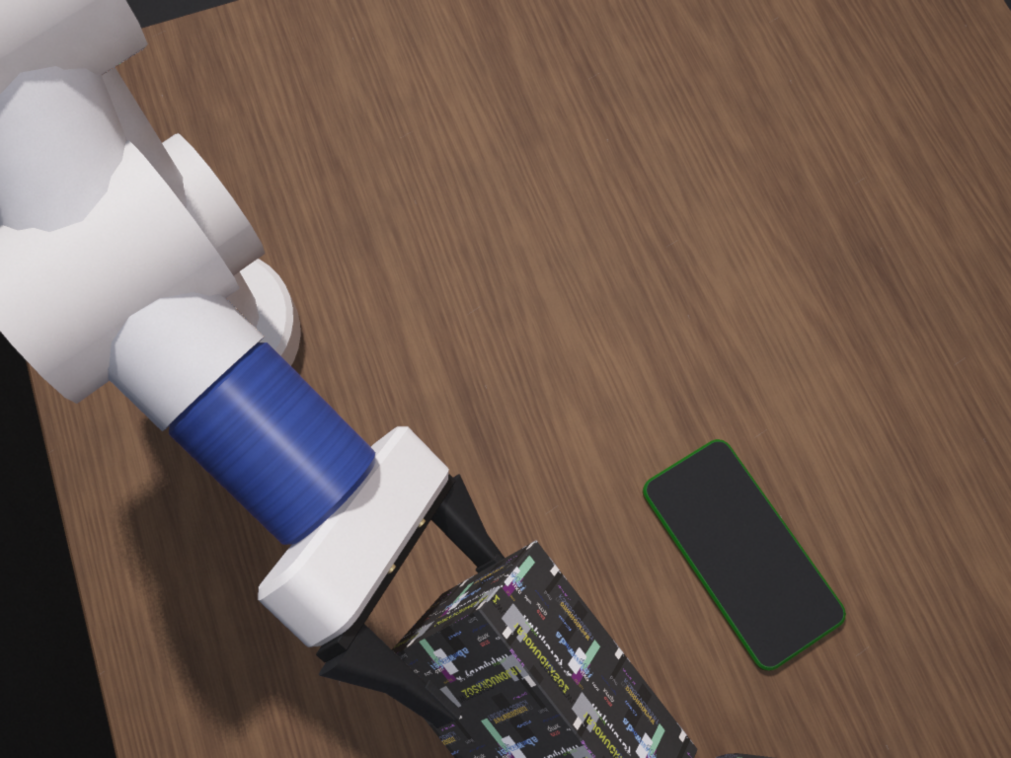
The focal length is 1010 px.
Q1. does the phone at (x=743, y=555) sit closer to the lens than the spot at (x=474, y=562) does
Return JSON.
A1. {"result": false}

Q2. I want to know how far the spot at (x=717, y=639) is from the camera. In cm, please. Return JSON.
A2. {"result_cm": 64.5}

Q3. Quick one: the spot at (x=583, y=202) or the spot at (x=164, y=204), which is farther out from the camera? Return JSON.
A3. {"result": "spot at (x=583, y=202)"}

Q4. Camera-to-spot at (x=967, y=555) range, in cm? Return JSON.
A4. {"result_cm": 66.3}

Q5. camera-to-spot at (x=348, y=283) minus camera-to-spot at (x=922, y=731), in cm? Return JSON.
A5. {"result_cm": 9.7}

